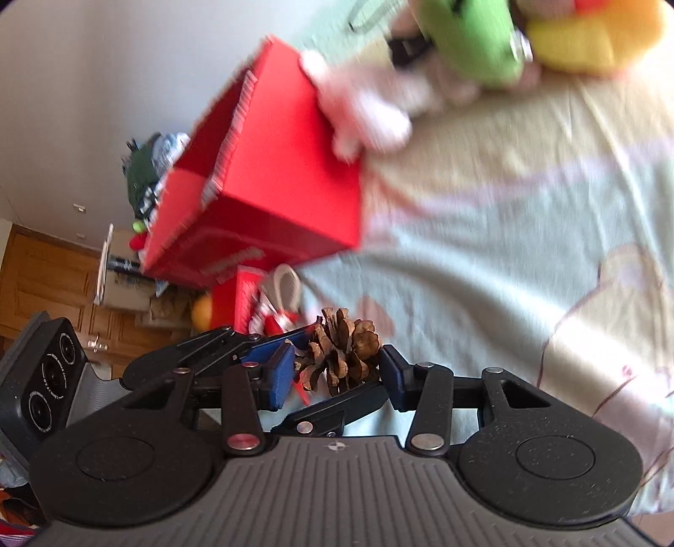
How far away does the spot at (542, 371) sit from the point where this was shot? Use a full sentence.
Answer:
In camera coordinates, the spot at (542, 371) has a depth of 128 millimeters.
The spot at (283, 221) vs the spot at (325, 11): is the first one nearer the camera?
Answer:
yes
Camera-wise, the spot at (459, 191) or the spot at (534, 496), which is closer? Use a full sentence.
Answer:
Comparing the spot at (459, 191) with the spot at (534, 496), the nearer to the camera is the spot at (534, 496).
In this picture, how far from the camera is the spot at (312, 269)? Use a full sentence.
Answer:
By my estimate, the spot at (312, 269) is 291 millimeters from the camera.
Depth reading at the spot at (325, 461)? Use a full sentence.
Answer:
Measured from the camera, the spot at (325, 461) is 52 millimeters away.
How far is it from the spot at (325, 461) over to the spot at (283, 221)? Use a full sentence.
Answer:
As the crow flies, the spot at (325, 461) to the spot at (283, 221) is 179 millimeters.
